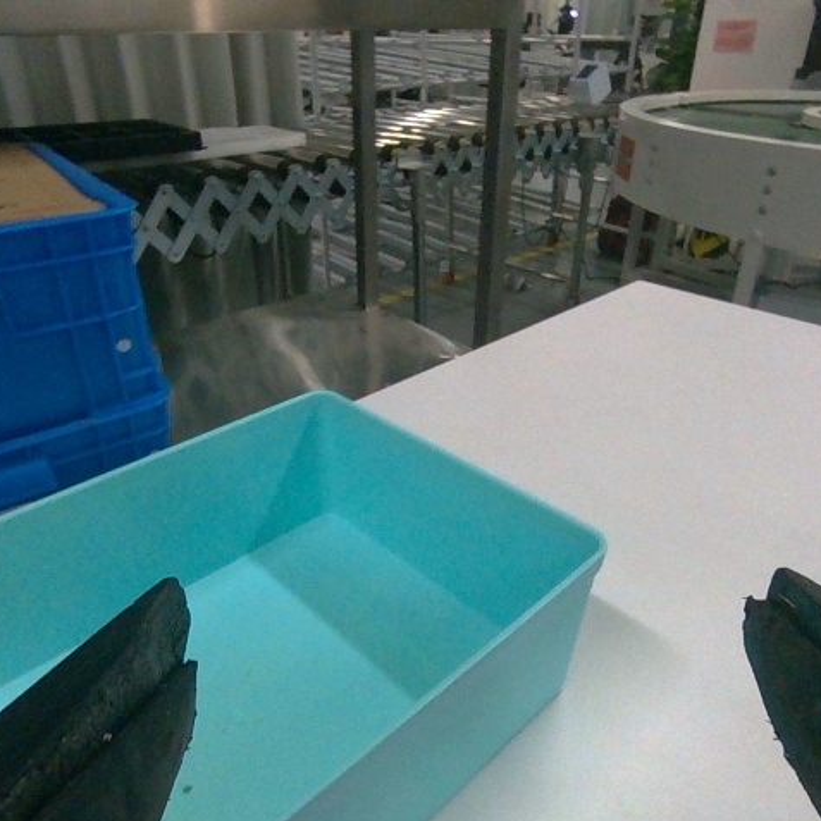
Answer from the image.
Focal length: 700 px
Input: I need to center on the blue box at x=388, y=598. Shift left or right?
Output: Left.
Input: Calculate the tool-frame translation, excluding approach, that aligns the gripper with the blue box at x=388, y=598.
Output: Left: 26 millimetres and down: 253 millimetres.
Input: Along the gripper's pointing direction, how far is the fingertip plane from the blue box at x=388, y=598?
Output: 258 millimetres.
